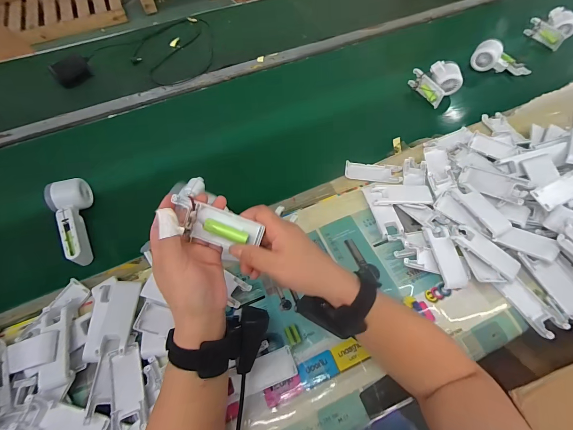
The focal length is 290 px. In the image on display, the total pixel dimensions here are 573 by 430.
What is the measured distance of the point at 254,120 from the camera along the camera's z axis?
3.571 ft

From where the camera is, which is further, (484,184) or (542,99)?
(542,99)

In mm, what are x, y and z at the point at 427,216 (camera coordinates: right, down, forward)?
(244, 2, 503)

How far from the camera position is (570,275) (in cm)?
42.3

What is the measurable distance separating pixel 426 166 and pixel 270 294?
366 mm

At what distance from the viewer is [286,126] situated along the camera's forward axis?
1.171m

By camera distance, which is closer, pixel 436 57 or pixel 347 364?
pixel 347 364

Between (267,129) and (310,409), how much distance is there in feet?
3.153

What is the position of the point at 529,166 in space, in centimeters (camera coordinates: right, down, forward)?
(40.2, -8.0, 48.2)

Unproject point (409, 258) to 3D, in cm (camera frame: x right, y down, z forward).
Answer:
(19.4, 6.9, 46.1)

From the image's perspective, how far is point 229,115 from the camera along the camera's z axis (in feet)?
3.296

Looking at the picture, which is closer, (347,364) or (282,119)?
(347,364)

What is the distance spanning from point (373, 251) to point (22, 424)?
0.518 m

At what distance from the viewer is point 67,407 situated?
0.366m

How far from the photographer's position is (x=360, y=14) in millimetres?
1067

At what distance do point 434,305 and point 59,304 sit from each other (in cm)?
55.7

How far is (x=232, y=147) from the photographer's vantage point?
104.2 cm

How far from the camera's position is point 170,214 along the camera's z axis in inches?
11.14

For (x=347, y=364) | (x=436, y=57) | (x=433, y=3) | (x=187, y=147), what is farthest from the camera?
(x=436, y=57)

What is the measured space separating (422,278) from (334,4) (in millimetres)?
1037

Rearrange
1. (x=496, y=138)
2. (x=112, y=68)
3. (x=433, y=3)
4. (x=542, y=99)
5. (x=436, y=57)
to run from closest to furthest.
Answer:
(x=496, y=138)
(x=542, y=99)
(x=112, y=68)
(x=433, y=3)
(x=436, y=57)

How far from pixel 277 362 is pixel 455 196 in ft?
1.270

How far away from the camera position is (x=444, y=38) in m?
1.064
